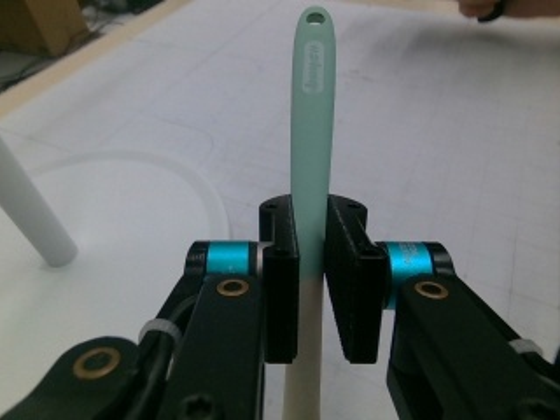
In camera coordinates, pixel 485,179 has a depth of 27.1 cm.
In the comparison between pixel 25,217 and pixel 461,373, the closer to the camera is pixel 461,373.
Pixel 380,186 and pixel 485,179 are 7.5 cm apart.
